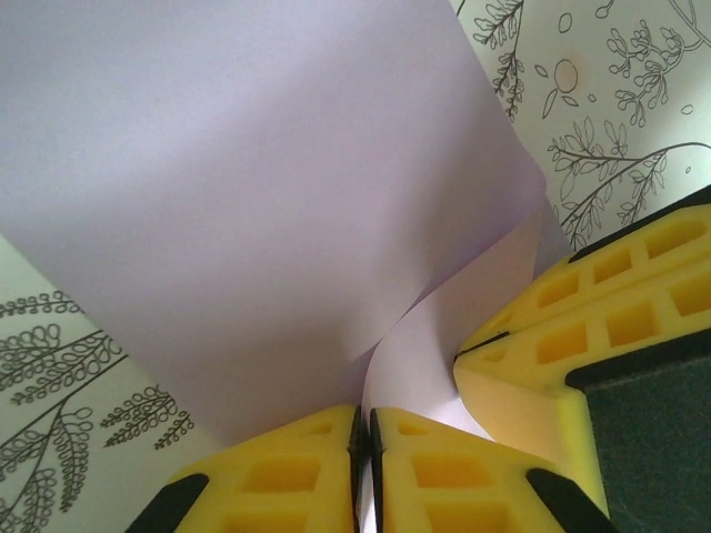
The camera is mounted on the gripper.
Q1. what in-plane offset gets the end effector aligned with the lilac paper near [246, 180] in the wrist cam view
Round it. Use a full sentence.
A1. The horizontal and vertical correction to target the lilac paper is 2cm left and 5cm up.

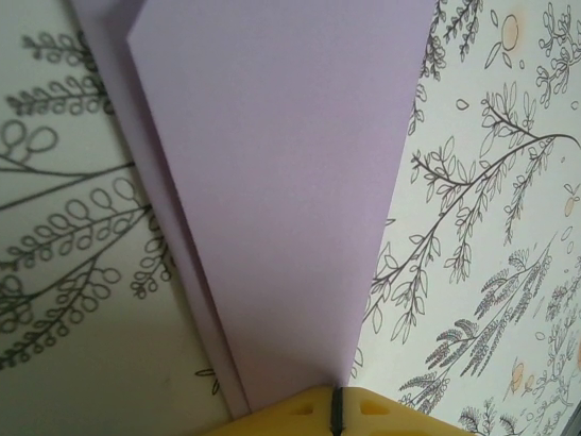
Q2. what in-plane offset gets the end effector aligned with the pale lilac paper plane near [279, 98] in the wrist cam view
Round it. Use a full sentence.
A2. The horizontal and vertical correction to target the pale lilac paper plane near [279, 98] is 1cm left and 7cm up.

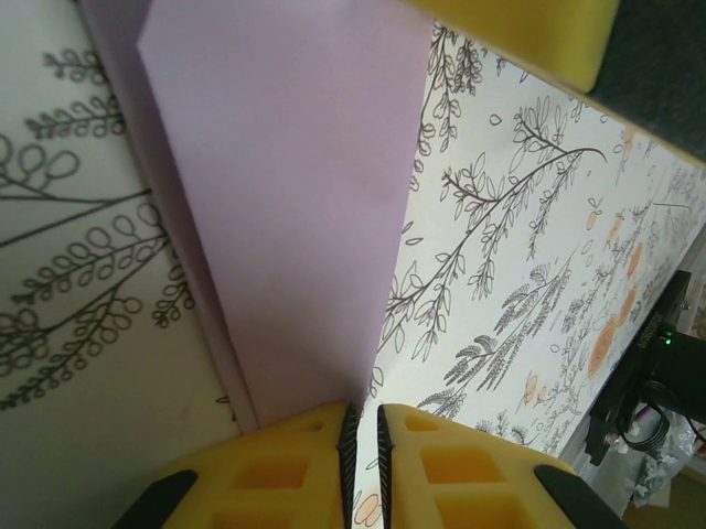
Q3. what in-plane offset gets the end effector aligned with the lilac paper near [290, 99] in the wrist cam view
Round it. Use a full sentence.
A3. The horizontal and vertical correction to target the lilac paper near [290, 99] is 1cm left and 7cm up.

